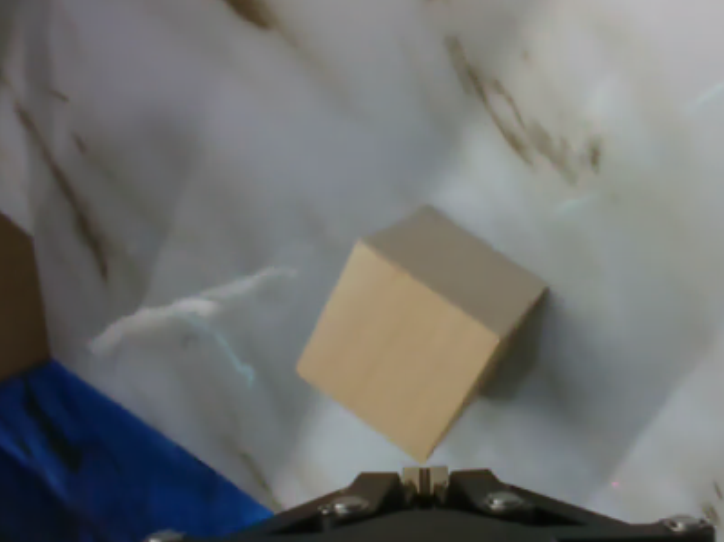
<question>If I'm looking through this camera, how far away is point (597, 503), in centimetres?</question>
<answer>31.4 centimetres</answer>
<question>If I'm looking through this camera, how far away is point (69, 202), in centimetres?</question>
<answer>40.8 centimetres</answer>
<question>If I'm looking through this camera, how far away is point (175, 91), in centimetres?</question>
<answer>36.2 centimetres</answer>
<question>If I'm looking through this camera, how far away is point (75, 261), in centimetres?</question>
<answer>41.6 centimetres</answer>
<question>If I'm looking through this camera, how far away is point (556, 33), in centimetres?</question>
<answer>27.8 centimetres</answer>
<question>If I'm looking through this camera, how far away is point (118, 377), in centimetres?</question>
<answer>42.3 centimetres</answer>
